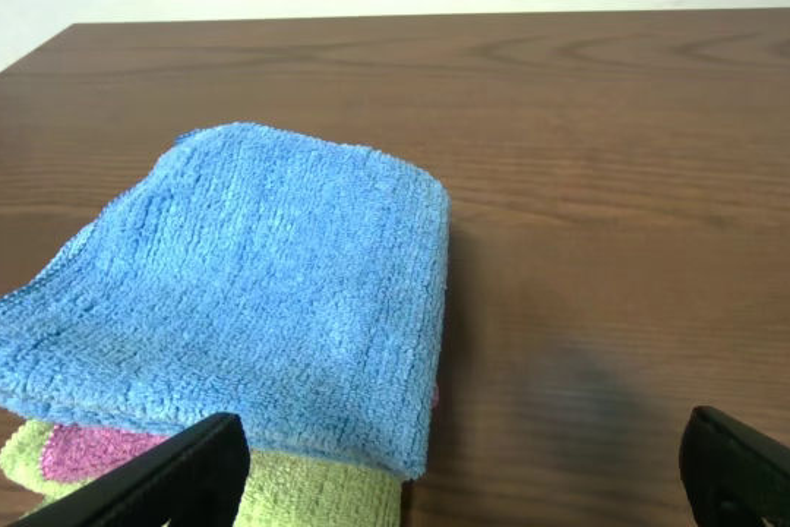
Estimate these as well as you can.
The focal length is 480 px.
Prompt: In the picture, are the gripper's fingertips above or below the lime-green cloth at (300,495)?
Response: above

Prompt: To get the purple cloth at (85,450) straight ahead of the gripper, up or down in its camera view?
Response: down

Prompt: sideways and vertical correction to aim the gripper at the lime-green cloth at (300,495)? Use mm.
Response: left: 59mm, down: 88mm

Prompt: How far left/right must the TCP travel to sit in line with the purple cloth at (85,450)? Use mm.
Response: left: 127mm

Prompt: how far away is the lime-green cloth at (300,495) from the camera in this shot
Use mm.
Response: around 183mm

